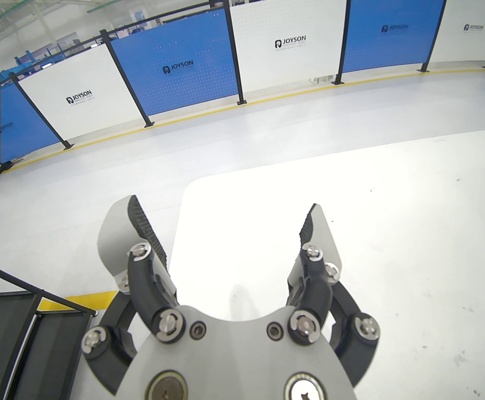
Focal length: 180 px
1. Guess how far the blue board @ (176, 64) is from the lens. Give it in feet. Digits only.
6.8
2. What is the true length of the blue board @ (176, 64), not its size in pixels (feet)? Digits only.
4.2
